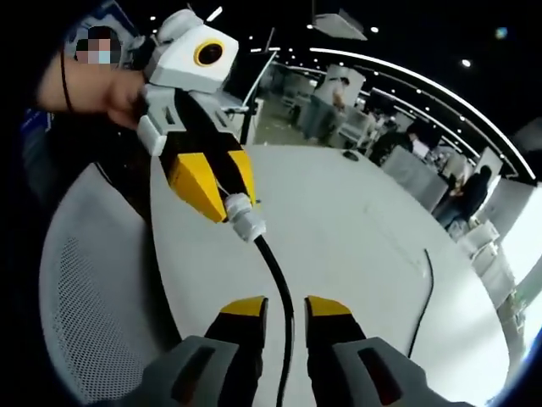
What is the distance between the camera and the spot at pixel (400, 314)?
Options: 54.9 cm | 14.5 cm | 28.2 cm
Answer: 28.2 cm
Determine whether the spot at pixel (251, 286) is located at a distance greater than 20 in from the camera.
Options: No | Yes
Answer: No
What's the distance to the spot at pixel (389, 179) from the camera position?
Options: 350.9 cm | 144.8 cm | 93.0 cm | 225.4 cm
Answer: 93.0 cm
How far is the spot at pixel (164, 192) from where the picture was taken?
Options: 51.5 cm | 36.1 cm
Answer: 36.1 cm
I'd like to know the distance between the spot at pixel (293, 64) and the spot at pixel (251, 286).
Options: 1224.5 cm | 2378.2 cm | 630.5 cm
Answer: 630.5 cm
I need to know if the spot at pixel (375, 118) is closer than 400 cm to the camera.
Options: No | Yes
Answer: Yes
